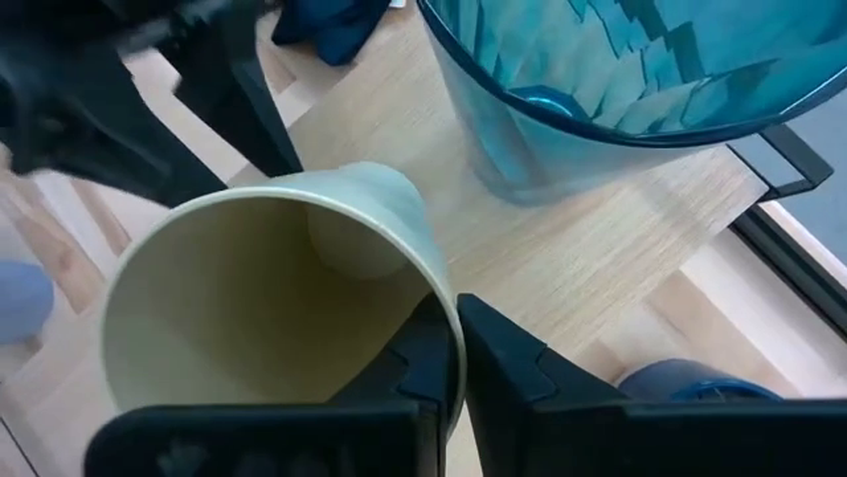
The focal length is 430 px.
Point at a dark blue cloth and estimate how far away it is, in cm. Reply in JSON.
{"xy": [331, 21], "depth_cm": 37.8}
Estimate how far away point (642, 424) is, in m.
0.037
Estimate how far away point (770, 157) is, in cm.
19.4
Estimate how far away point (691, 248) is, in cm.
21.7
